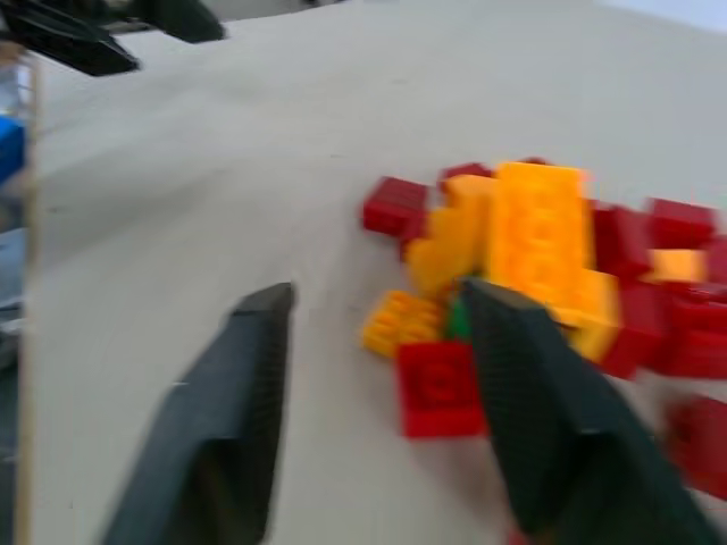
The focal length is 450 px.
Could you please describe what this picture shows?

A dark two-fingered gripper is held over a pale tabletop beside a pile of mostly red and orange-yellow toy building bricks, with part of another dark gripper at the top left.

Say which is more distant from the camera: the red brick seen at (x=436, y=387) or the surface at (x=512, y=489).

the red brick seen at (x=436, y=387)

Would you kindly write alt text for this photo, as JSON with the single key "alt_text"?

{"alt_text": "Dark gripper fingers reaching toward a pile of colourful toy bricks on a pale table"}

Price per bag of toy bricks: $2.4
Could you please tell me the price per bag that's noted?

$2.4

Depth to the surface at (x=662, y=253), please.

19.3 cm

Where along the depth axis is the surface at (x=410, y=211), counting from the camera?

23.7 cm

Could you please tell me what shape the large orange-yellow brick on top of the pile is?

A rectangular block

